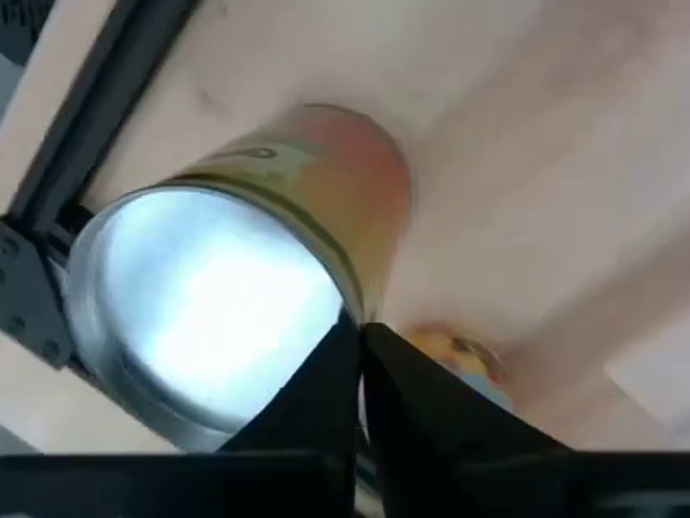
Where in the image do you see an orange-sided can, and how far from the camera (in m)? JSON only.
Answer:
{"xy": [223, 298], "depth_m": 0.121}

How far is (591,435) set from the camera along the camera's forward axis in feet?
0.866

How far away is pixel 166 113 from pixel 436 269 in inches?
5.24

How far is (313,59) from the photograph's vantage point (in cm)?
19.8

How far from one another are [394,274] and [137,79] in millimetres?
134

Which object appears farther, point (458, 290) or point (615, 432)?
point (615, 432)

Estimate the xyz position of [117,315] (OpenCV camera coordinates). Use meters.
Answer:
(-0.054, 0.013, 0.122)

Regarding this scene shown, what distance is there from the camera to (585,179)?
0.679ft

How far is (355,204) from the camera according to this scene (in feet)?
0.445

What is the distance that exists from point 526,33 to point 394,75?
4.7cm

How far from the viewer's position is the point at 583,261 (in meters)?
0.222

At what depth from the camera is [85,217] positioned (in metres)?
0.238

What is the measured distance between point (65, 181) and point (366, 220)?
0.492 feet

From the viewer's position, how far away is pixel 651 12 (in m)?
0.178

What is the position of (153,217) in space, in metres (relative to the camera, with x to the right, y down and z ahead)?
(-0.043, -0.009, 0.115)

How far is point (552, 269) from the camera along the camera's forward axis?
22.6cm

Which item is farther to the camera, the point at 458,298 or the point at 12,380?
the point at 12,380
